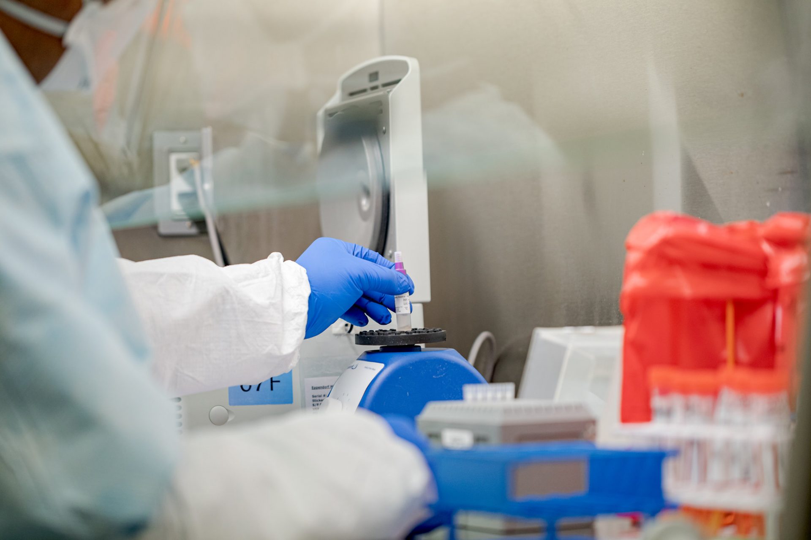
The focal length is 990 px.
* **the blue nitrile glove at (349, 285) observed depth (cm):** 85.4
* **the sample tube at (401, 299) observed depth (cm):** 87.6
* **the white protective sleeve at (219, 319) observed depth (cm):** 77.8
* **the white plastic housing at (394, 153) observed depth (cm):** 96.9
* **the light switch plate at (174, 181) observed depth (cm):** 118.8
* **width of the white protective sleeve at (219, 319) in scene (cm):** 13.0
